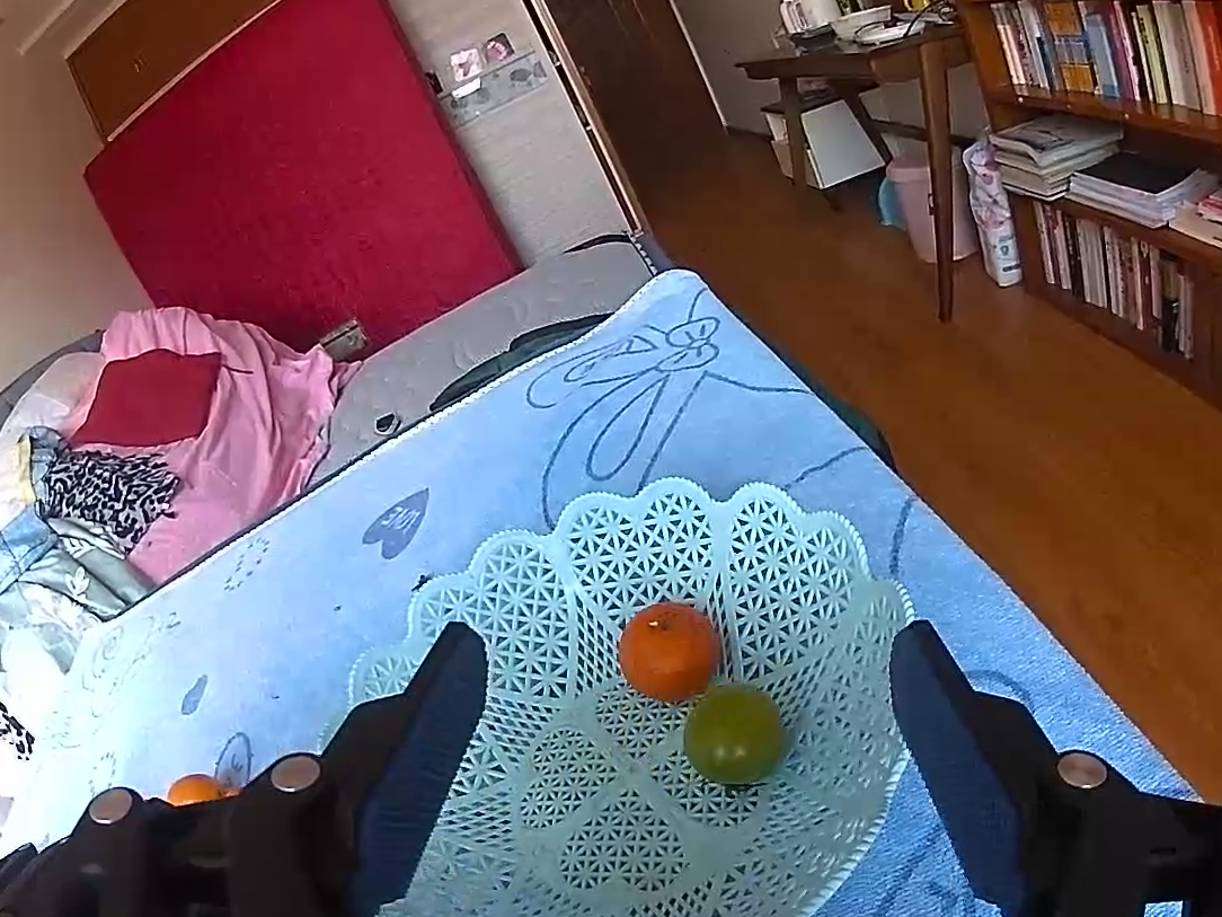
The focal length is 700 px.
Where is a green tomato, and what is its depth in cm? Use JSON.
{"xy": [731, 732], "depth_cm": 21.3}
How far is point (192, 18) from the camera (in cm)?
232.3
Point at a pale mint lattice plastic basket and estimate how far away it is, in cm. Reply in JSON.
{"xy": [586, 880], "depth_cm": 20.8}
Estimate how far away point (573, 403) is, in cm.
48.6
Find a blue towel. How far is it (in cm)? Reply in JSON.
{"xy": [586, 416], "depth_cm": 46.8}
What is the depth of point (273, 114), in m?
2.47
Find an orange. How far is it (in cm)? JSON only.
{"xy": [667, 651], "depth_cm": 24.8}
